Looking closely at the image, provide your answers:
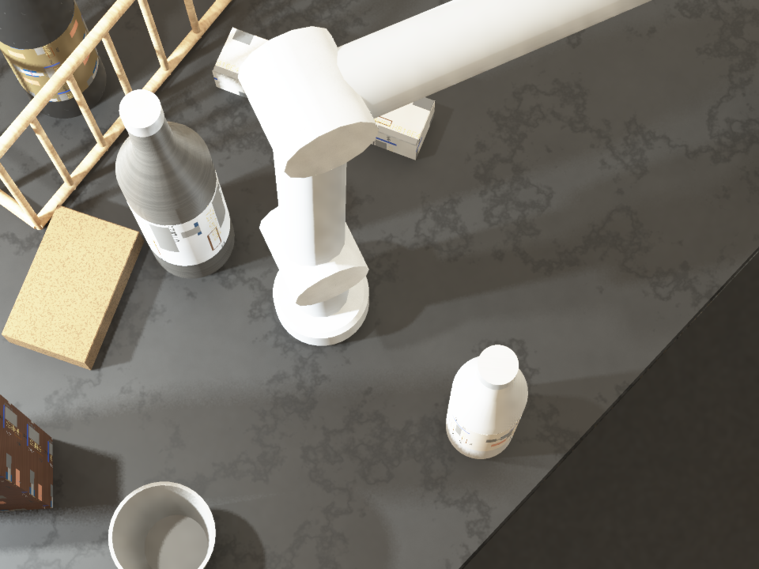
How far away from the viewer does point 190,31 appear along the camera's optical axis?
4.670ft

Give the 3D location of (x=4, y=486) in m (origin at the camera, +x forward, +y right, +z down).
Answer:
(1.173, -0.293, 0.158)

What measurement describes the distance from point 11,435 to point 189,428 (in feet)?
0.63

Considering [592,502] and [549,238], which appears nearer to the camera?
[549,238]

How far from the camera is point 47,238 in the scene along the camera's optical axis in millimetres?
1336

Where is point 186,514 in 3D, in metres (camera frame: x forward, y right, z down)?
(1.287, -0.166, 0.198)

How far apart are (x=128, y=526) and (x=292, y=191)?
0.38 meters

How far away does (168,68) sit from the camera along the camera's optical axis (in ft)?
4.58

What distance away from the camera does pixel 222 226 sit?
1.29 meters

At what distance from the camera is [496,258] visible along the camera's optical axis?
1.36 metres

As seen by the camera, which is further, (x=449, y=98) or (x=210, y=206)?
(x=449, y=98)

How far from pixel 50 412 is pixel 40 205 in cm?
19.4

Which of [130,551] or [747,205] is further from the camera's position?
[747,205]

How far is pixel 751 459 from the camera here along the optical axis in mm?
2025

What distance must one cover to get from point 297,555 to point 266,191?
1.092 feet

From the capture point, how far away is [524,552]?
1.99 metres

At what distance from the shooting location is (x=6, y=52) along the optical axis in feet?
4.19
